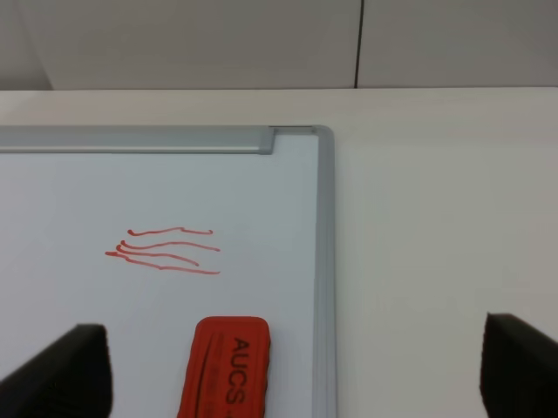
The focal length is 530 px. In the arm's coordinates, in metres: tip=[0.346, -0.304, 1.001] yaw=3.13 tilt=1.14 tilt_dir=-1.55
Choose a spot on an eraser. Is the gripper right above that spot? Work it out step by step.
Eraser: pixel (225, 370)
Going straight down, the gripper lands: below the picture
Offset right in the picture: about -0.050 m
Offset up in the picture: about 0.116 m
Picture right, in the arm's axes = (cos(yaw), sin(yaw)) = (cos(3.13), sin(3.13)) = (-1.000, 0.012)
Picture up, in the arm's axes = (-sin(yaw), cos(yaw)) = (-0.012, -1.000)
Move = offset right * picture right + offset up * picture up = -0.050 * (-1.000, 0.012) + 0.116 * (-0.012, -1.000) = (0.049, -0.117) m
Target = tip + move = (0.346, -0.304) + (0.049, -0.117) = (0.395, -0.421) m
Length of the move = sqrt(0.049^2 + (-0.117)^2) = 0.127 m
Lined up (within 0.02 m)? 0.127 >= 0.02, so no
